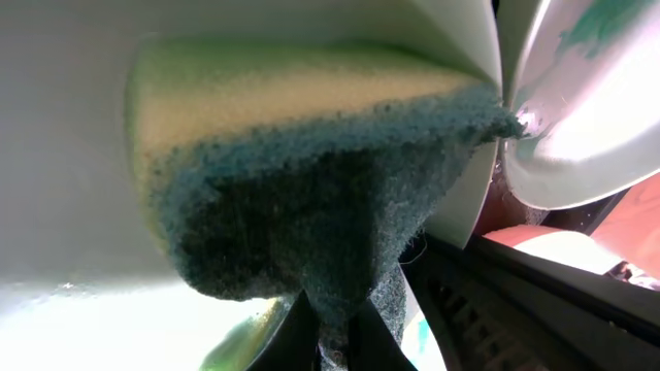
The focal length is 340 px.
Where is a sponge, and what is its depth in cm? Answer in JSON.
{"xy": [305, 142], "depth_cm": 5.9}
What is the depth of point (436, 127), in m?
0.06
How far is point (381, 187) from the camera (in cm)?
6.5
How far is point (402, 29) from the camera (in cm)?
6.2
